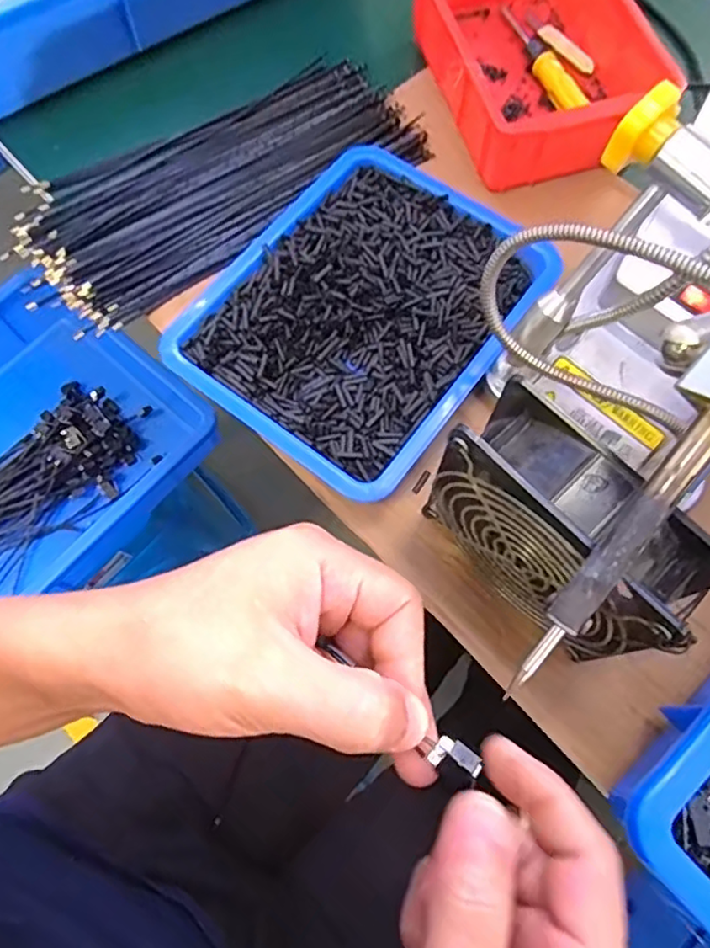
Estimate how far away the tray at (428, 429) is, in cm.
40.2
